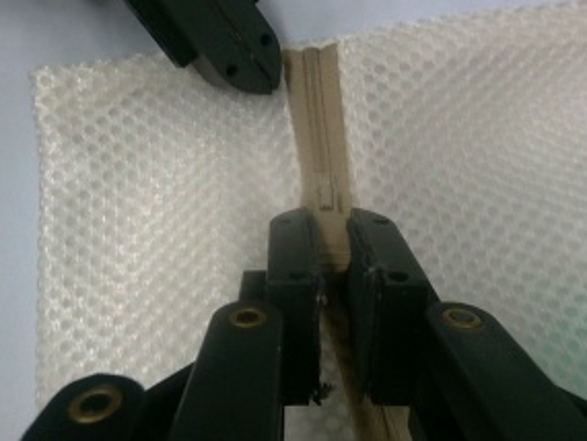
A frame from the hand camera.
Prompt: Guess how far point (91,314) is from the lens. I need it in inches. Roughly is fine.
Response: 4

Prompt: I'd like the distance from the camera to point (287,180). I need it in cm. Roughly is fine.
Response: 11

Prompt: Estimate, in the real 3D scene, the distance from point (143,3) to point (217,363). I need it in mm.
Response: 87

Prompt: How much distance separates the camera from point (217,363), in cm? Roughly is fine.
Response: 6

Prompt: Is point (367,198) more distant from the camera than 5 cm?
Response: Yes.

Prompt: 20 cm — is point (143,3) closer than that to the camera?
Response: Yes.

